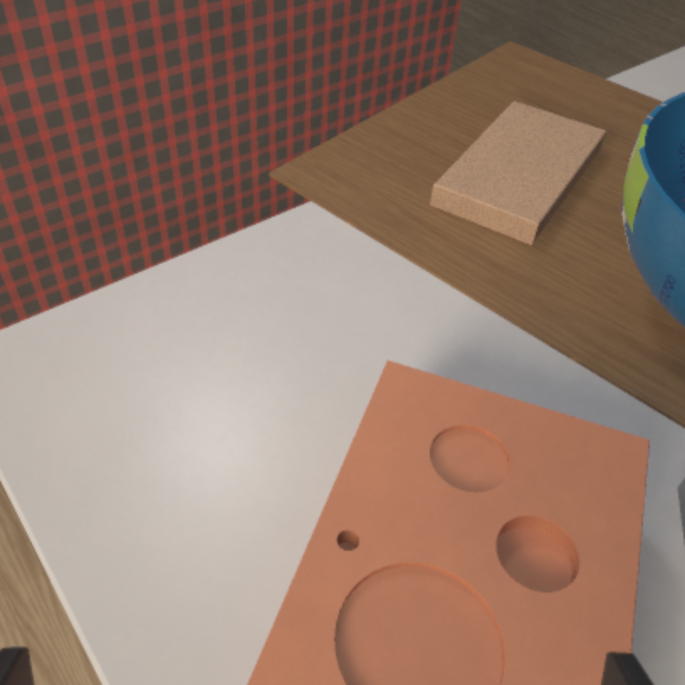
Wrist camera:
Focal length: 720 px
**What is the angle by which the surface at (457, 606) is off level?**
0 deg

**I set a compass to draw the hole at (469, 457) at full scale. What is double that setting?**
3 centimeters

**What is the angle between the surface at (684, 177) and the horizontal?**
58 deg

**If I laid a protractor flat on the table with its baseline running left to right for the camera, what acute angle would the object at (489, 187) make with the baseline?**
58 deg

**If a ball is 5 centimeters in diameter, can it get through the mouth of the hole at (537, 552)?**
Nope

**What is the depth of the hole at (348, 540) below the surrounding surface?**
1 centimeter

